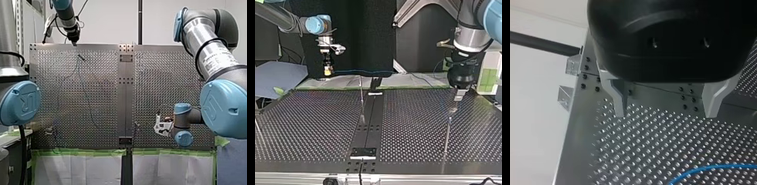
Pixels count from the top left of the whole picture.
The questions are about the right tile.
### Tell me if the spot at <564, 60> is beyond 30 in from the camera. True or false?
false

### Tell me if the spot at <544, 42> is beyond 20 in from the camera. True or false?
true

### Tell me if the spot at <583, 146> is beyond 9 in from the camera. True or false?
true

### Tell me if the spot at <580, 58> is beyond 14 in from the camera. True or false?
true

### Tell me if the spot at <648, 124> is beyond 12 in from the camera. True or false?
true

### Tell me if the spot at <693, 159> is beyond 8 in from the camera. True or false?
true

